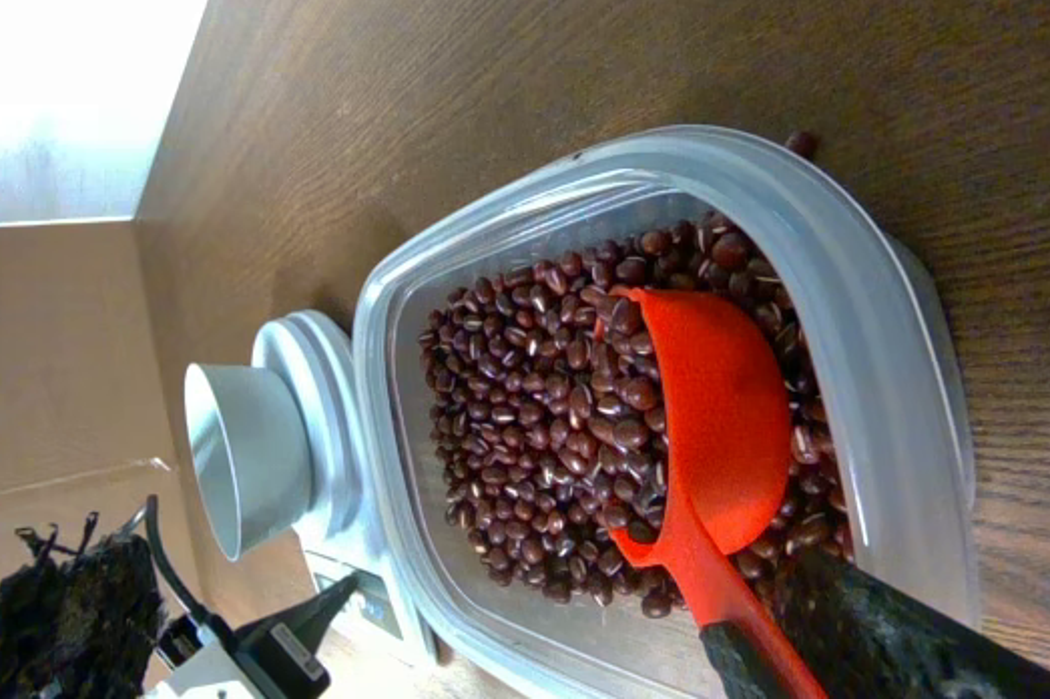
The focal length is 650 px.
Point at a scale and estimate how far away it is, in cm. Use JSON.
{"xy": [304, 344], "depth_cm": 37.9}
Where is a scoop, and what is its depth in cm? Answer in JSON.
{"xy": [721, 378], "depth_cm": 12.1}
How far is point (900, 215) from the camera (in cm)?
14.3
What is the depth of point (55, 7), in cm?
54.1
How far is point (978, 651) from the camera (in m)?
0.063
